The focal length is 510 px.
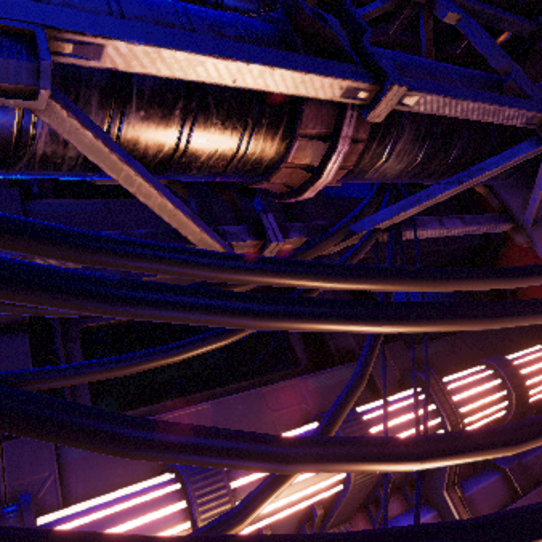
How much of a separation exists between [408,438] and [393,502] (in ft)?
14.9

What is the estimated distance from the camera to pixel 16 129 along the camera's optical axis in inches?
112

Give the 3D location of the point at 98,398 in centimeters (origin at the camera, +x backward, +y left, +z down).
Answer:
(-649, 203, 143)

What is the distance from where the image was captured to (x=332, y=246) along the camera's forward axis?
494 cm

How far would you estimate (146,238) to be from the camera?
427cm

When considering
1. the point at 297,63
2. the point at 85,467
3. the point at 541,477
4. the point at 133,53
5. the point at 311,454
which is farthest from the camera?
the point at 541,477

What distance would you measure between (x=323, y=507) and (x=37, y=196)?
518 cm

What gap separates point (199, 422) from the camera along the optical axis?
6.13m

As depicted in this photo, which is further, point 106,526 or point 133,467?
point 133,467

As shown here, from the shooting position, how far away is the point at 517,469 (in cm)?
821

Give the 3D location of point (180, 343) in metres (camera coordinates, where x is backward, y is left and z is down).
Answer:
(-3.44, 0.58, 0.43)

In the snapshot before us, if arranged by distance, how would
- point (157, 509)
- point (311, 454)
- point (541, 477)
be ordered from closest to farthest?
point (311, 454) → point (157, 509) → point (541, 477)

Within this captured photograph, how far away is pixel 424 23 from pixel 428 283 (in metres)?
4.45

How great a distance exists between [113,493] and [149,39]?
4115 millimetres

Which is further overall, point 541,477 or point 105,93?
point 541,477

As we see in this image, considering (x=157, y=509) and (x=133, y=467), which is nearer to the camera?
(x=157, y=509)

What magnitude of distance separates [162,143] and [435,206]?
8778mm

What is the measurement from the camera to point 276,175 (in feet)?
13.6

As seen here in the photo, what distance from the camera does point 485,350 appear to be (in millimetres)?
9078

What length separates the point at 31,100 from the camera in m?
2.15

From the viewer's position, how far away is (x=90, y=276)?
2.31 meters

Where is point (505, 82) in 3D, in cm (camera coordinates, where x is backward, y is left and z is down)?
(-512, -250, -201)

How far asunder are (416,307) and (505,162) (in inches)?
102
